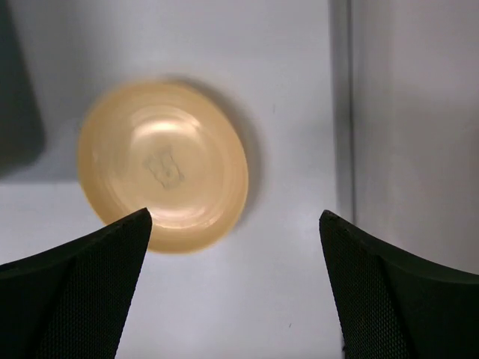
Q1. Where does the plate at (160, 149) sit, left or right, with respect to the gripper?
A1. left

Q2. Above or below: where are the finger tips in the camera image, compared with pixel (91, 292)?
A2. above

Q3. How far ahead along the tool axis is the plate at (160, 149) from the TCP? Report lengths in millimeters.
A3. 161

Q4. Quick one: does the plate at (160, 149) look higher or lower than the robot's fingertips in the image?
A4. higher

